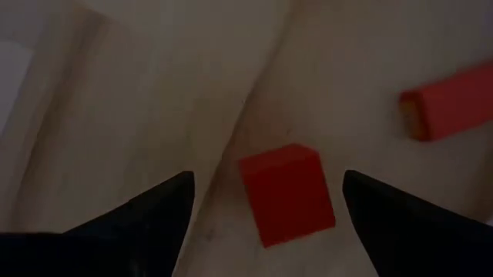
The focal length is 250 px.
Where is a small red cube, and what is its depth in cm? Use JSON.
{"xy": [283, 177], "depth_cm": 9.2}
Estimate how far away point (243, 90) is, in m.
0.116
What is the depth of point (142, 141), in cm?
11.5
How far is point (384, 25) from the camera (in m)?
0.118
